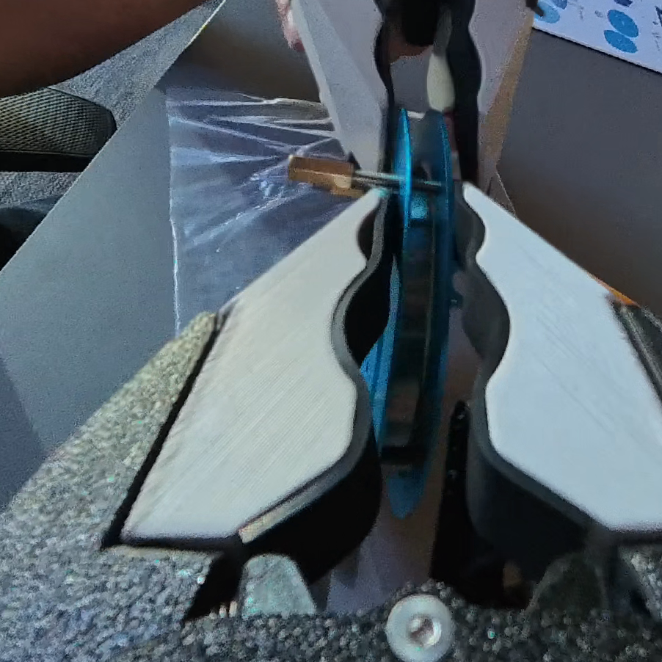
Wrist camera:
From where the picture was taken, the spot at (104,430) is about 3.3 inches away.
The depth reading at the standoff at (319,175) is 6.1 inches.
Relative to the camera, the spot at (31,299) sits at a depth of 9.2 inches.
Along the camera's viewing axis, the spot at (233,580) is 2.7 inches out.
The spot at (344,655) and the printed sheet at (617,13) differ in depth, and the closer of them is the spot at (344,655).
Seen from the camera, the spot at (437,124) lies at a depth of 5.6 inches.
